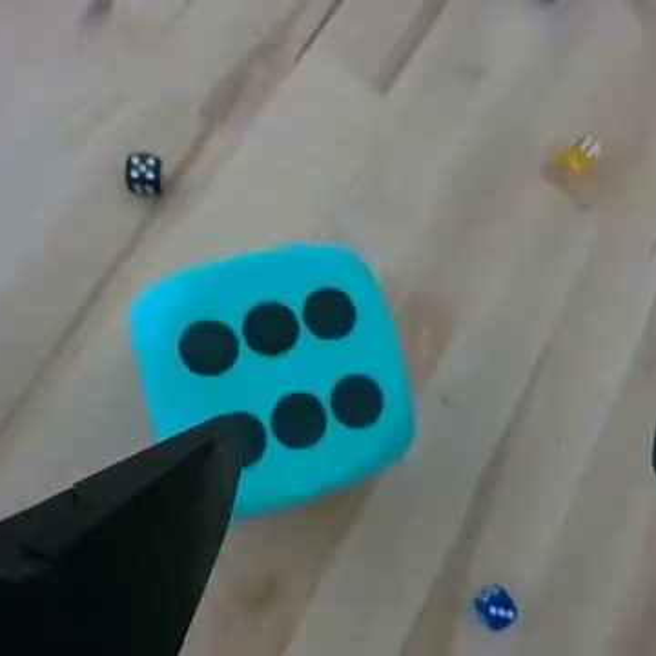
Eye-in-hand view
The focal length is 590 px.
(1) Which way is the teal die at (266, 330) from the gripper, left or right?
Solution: left
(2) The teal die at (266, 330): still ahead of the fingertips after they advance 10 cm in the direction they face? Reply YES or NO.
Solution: NO
